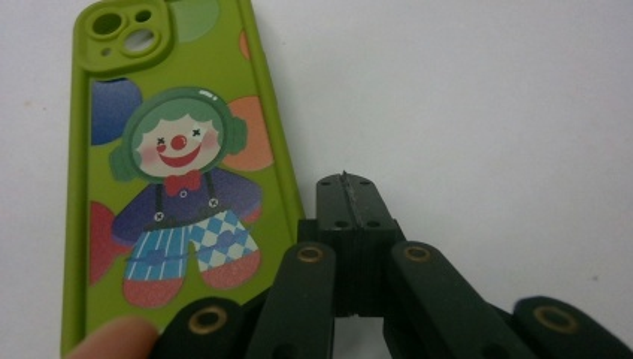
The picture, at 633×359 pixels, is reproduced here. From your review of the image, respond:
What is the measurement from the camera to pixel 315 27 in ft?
0.498

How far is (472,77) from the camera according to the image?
14.0cm

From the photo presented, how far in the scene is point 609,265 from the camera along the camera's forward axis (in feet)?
0.360

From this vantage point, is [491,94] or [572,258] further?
[491,94]

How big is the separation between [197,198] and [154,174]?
19 millimetres

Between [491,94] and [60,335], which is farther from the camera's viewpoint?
[491,94]

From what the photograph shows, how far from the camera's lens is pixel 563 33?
148mm

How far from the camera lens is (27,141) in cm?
13.1

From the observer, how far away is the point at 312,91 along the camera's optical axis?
0.138 m

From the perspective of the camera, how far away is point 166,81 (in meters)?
0.129

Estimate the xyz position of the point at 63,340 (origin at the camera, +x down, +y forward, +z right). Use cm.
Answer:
(5.1, 10.2, -8.0)

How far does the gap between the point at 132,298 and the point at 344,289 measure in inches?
2.91

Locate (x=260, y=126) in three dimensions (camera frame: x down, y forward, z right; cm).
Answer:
(-2.0, 12.1, -2.1)

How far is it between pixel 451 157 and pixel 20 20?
209mm

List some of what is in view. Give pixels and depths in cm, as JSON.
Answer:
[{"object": "phone case", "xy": [172, 172], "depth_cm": 11.7}]

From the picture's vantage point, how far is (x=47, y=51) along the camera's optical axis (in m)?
0.149
